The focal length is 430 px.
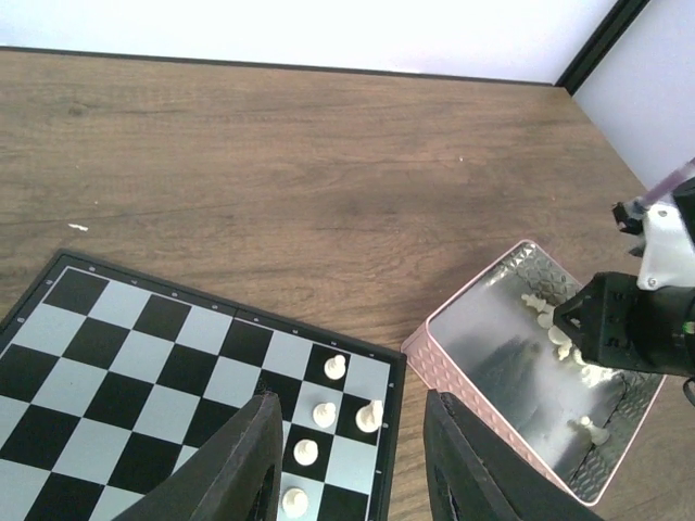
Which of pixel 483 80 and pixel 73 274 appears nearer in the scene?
pixel 73 274

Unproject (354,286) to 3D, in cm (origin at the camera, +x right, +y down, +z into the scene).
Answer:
(0.2, 2.0, 39.2)

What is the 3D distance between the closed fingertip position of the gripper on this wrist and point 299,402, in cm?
22.2

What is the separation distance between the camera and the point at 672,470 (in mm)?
375

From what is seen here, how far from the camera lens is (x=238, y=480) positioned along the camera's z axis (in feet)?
0.206

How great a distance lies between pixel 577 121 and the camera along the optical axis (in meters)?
0.680

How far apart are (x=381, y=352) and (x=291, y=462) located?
0.357 ft

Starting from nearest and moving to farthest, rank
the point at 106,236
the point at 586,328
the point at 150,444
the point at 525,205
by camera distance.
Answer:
1. the point at 150,444
2. the point at 586,328
3. the point at 106,236
4. the point at 525,205

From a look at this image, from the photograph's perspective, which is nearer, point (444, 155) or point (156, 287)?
point (156, 287)

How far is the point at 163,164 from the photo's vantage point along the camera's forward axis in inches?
16.17

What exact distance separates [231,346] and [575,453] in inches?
11.71

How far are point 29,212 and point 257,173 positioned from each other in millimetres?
198

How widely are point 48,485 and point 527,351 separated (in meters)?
0.378

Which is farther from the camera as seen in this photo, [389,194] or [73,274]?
[389,194]

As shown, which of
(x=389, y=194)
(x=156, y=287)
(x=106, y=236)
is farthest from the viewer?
(x=389, y=194)

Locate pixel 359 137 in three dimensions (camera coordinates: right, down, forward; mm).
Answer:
(10, -153, 511)

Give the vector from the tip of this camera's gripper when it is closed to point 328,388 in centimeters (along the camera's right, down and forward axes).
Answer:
(-1.8, 5.7, 22.1)

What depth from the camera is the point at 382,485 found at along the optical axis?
0.289 metres

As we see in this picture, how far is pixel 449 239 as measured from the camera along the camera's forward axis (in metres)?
0.457

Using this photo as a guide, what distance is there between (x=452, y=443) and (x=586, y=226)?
0.549 metres

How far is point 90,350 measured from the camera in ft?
0.938

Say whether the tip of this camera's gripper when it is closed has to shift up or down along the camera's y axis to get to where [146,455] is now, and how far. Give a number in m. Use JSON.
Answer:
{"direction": "down", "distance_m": 0.084}

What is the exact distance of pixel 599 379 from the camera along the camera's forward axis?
1.322ft

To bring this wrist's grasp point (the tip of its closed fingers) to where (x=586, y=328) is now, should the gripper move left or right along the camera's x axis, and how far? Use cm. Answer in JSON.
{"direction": "right", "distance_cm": 16.7}

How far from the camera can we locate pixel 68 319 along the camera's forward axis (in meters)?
0.293

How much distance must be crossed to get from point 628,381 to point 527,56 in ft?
1.804

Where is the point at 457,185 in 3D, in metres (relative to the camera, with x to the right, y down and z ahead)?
(0.127, -0.095, 0.512)
